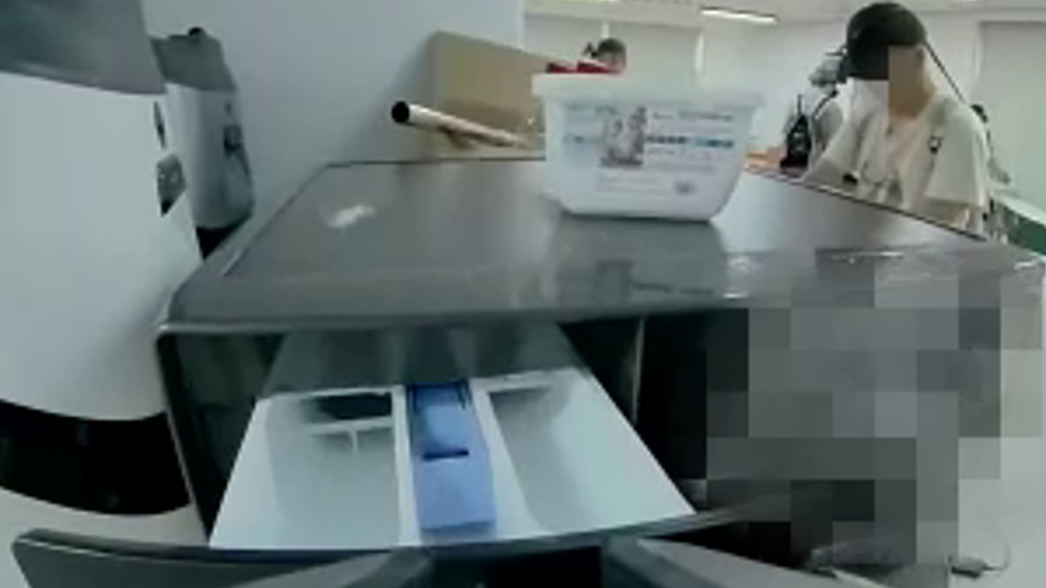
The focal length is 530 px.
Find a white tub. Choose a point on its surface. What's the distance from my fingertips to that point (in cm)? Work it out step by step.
Where the fingertips would meet: pixel (544, 528), depth ≈ 11.0 cm
White tub: pixel (648, 148), depth ≈ 35.7 cm
Ahead = object depth - fingertip depth = 35.7 - 11.0 = 24.7 cm
Right of the fingertips ≈ 9.1 cm
Down from the fingertips ≈ -14.9 cm
Straight-line distance = √(ahead² + right² + down²) = √(24.7² + 9.1² + (-14.9)²) = 30.2 cm
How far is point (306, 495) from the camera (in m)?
0.180
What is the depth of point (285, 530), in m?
0.146
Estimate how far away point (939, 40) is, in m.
3.887
